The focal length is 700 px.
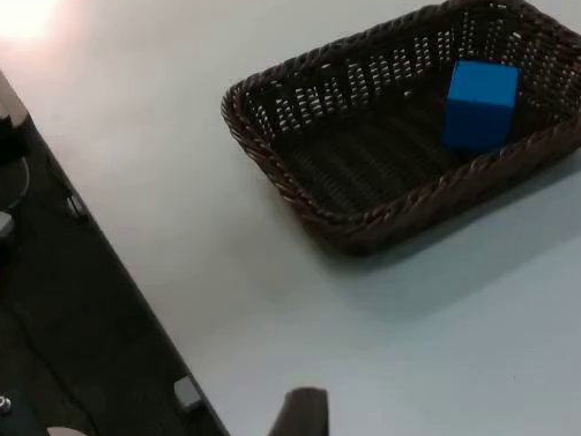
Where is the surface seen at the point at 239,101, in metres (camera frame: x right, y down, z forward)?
(-0.039, -0.091, 0.555)

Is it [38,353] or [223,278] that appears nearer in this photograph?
[223,278]

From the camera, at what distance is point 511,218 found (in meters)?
0.535

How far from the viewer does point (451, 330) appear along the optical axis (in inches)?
18.30

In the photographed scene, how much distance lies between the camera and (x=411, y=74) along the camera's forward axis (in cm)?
63.6

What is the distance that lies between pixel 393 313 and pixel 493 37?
0.307 m

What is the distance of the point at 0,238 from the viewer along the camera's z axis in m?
1.628

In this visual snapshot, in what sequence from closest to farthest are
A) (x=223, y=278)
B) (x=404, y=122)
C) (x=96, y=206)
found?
(x=223, y=278) → (x=96, y=206) → (x=404, y=122)

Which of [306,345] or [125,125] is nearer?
[306,345]

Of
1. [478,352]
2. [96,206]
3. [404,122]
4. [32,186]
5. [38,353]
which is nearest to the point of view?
[478,352]

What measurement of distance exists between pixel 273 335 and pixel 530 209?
0.226 m

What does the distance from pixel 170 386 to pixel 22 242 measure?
0.559 meters

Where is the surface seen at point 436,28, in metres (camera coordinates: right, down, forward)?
(0.129, -0.168, 0.630)

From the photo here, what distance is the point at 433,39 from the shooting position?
24.95 inches

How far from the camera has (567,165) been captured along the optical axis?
57.3 cm

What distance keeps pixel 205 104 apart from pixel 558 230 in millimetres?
334

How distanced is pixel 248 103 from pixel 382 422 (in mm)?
276

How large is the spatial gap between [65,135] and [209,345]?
10.88 inches

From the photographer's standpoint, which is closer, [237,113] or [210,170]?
[237,113]

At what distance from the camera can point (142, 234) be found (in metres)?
0.549

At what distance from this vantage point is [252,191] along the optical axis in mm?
576

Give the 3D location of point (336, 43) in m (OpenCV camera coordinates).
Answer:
(0.039, -0.147, 0.599)

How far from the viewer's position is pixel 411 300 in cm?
48.5
